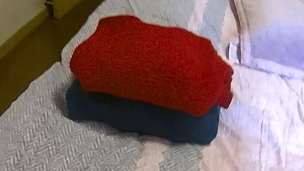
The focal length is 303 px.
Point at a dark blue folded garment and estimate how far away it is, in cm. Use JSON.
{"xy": [142, 120], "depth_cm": 52.5}
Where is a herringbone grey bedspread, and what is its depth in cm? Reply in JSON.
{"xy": [50, 159], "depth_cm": 48.9}
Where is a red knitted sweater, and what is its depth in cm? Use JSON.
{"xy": [150, 64], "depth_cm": 49.3}
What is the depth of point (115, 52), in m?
0.515
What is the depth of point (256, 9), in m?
0.726
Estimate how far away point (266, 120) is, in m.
0.562
